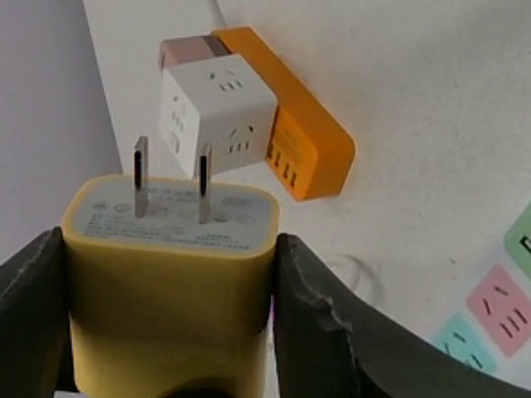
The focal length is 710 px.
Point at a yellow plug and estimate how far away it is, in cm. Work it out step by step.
Location: (169, 253)
Edge pixels: (68, 266), (270, 284)
Span in the image = √((270 − 68)² + (284 − 266)²) = 203 px
Real span ≈ 3.9 cm
Depth = focal length × real span / span in the image = 710 × 3.9 / 203 = 13.6 cm
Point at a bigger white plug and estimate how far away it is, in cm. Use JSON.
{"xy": [216, 104], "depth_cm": 45.8}
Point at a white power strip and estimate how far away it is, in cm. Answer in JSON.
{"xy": [528, 334], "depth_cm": 32.2}
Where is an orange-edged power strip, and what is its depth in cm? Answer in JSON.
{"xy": [313, 149], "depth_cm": 45.2}
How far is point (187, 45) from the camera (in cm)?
52.3
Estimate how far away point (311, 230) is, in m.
0.526
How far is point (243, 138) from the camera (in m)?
0.481
